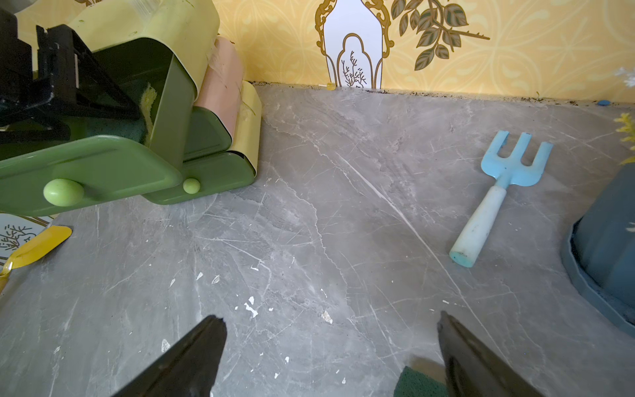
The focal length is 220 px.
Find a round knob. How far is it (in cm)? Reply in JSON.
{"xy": [63, 191], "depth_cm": 19.6}
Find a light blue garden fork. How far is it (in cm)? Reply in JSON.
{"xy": [508, 170], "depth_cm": 28.3}
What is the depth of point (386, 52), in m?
0.440
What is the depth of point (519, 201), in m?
0.288
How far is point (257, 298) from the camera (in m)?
0.291
